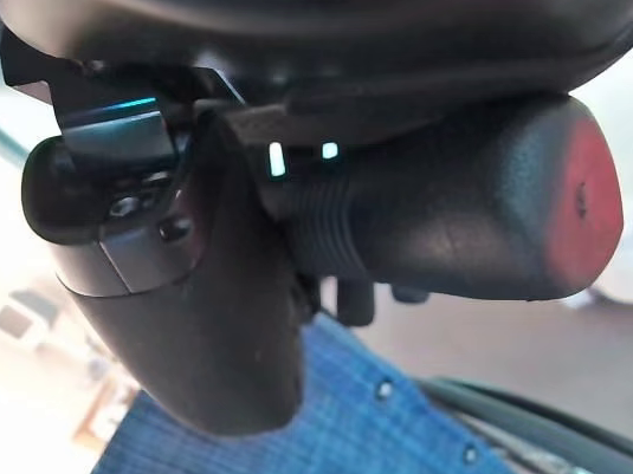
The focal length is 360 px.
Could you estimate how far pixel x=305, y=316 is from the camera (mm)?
111

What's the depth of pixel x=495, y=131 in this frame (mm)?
68

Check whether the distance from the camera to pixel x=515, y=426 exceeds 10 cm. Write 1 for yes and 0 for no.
1

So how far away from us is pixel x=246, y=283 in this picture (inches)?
3.1

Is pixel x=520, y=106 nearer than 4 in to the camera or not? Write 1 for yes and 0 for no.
1

